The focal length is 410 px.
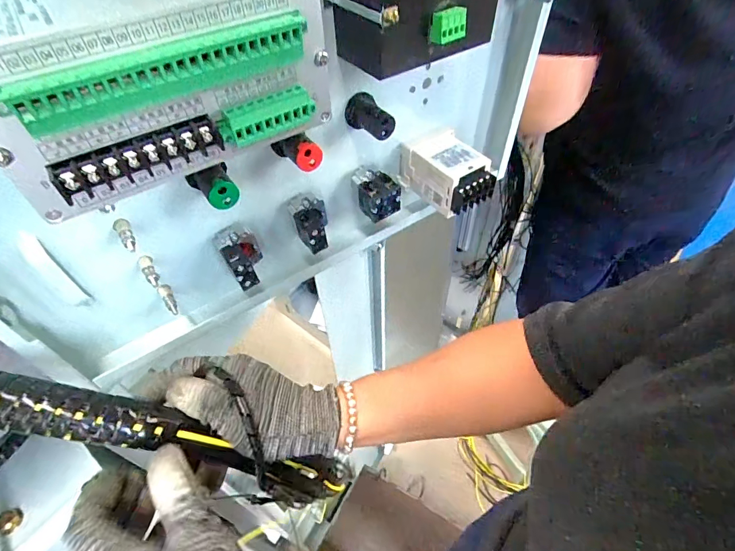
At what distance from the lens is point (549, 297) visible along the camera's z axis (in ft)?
3.71

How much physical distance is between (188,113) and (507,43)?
35.4cm

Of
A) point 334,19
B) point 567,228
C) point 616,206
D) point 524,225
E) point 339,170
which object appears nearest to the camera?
point 334,19

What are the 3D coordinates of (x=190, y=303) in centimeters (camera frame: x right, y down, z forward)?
(-15.5, 2.5, 35.5)

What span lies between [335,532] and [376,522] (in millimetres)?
126

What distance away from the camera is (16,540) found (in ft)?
1.25

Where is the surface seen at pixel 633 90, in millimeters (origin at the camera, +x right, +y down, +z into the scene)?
(456, -317, 695)

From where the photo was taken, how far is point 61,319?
0.955 feet

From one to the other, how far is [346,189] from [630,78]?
59.6 cm

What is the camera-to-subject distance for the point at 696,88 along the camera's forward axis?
27.79 inches

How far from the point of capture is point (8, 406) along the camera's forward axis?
0.757 ft

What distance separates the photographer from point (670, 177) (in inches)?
32.80

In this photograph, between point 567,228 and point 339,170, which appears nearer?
point 339,170

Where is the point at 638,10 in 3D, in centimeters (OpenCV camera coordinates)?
(36.8, -36.1, 55.1)

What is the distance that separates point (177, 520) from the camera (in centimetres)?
22.1

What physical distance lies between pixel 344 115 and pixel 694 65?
0.68m

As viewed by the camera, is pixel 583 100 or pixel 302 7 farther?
pixel 583 100

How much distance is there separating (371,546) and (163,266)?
118.5 cm

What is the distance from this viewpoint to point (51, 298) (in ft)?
0.91

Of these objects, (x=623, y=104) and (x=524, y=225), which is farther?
(x=524, y=225)

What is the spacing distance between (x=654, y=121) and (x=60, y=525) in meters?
1.05

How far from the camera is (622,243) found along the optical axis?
0.96 meters

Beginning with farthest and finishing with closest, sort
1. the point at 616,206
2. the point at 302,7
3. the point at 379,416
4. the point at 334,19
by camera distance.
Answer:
the point at 616,206, the point at 379,416, the point at 334,19, the point at 302,7
